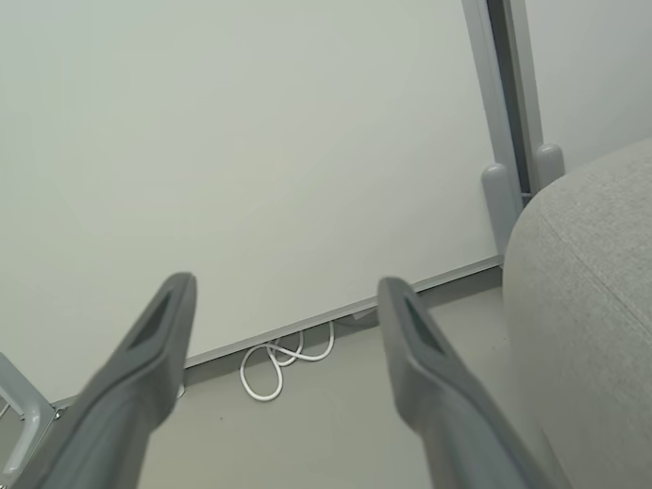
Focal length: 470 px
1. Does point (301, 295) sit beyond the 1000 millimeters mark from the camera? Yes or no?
No
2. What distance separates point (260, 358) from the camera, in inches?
I'd estimate 35.9 inches.
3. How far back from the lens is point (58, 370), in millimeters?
Around 852 millimeters.
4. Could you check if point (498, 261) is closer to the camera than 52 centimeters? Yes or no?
No
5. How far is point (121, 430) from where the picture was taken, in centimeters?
It's roughly 6.8 centimeters from the lens.
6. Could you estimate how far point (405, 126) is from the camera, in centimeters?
The depth is 68.1 centimeters.
